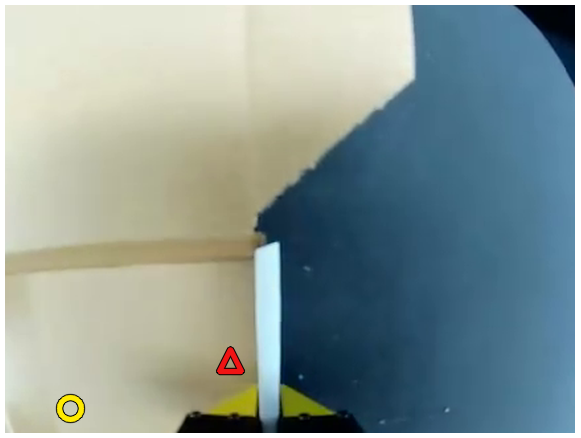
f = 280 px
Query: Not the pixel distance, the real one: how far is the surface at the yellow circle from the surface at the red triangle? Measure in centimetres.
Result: 10 cm
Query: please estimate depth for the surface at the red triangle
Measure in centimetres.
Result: 10 cm
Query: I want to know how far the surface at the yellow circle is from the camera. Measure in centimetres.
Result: 8 cm
